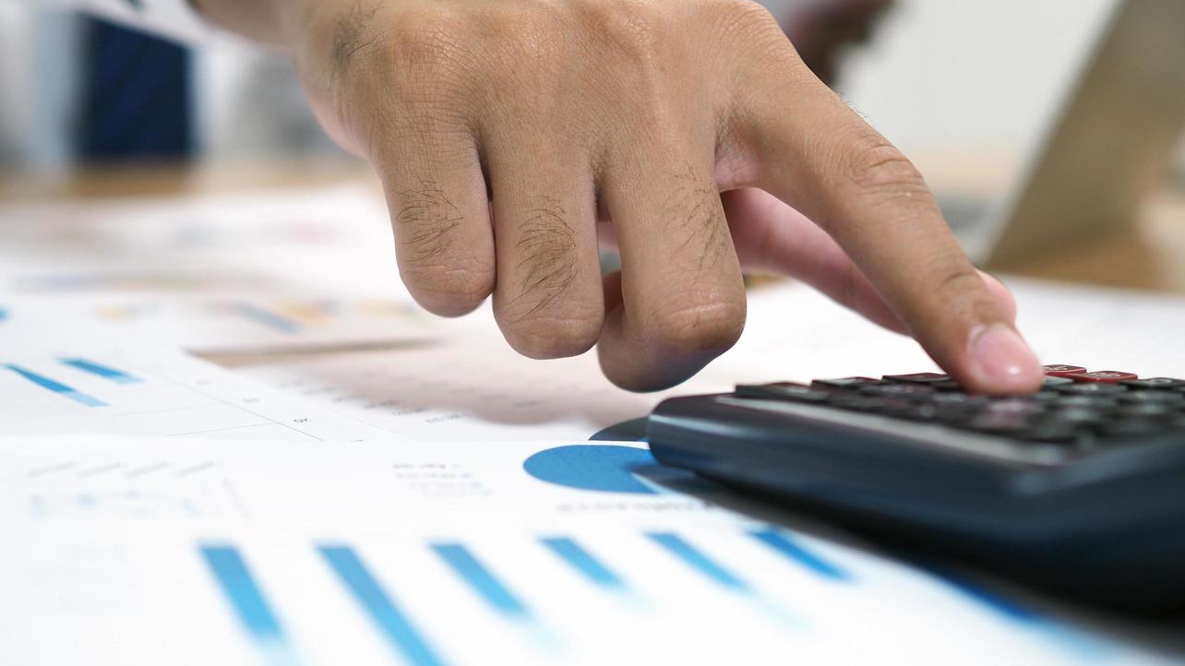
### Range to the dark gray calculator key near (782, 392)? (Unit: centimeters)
~33.0 cm

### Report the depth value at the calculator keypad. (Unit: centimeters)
~30.3 cm

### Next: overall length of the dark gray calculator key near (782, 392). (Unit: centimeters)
~1.8 cm

